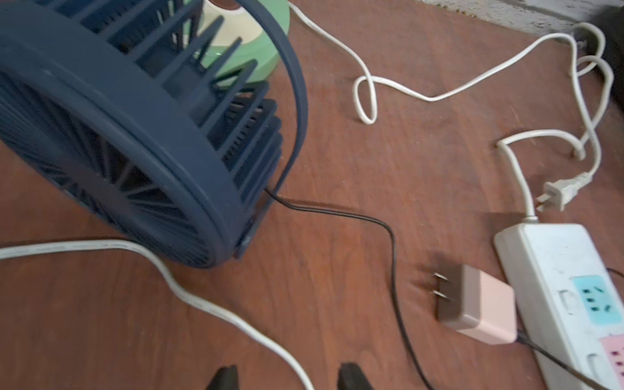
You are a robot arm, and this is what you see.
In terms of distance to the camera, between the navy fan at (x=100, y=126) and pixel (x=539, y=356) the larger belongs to pixel (x=539, y=356).
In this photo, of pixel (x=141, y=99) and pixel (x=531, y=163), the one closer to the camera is pixel (x=141, y=99).
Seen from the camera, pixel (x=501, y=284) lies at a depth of 9.3 inches.
